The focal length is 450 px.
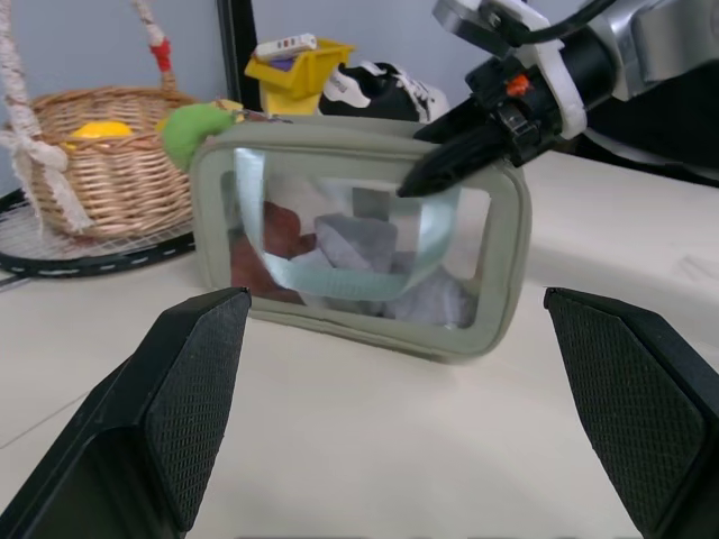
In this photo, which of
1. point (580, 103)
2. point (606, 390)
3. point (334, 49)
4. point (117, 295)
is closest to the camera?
point (606, 390)

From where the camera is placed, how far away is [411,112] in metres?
0.701

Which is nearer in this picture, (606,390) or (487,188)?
(606,390)

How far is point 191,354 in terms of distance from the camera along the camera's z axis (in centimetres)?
7.1

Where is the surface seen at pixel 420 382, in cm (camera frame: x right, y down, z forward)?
(4.4, 8.2, 32.7)

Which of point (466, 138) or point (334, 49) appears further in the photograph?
point (334, 49)

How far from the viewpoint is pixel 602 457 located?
7.8cm

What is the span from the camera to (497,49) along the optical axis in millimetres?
268

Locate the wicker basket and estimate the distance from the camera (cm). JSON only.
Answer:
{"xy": [107, 157], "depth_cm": 39.8}

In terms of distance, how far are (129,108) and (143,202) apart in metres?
0.189

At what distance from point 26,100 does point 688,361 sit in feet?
1.579

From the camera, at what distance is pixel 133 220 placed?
0.434 meters

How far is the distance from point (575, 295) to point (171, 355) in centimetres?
7.6

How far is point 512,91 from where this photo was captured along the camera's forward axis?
0.246 meters

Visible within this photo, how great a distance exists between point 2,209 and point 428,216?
460 millimetres

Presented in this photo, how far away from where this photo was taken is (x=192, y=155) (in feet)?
1.062

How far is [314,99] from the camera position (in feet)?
2.610

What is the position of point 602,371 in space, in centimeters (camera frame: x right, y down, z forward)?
(4.4, 1.8, 8.0)
